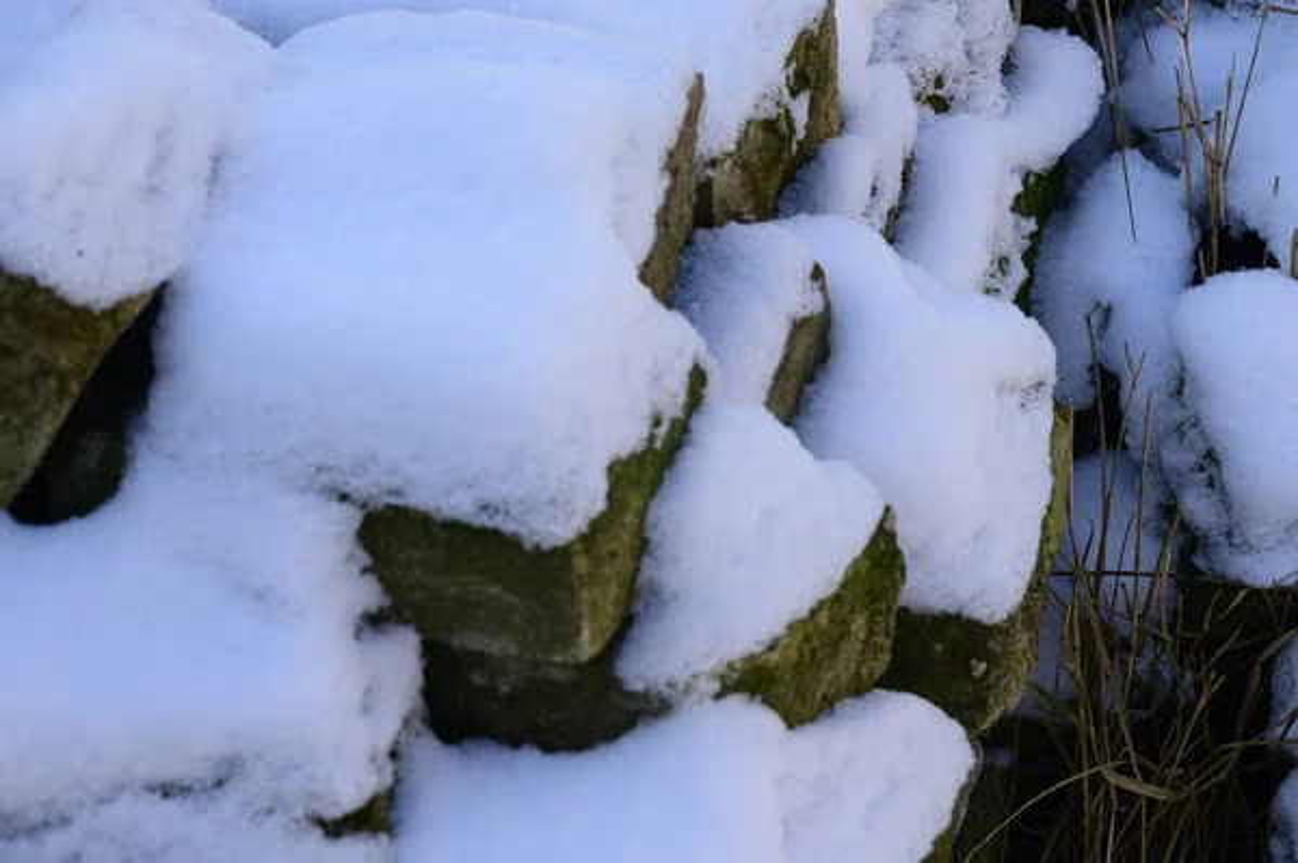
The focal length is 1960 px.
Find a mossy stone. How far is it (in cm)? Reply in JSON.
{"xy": [615, 710], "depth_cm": 130.6}
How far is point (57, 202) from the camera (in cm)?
117.7
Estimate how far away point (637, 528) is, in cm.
126.0
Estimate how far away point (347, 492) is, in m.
1.22
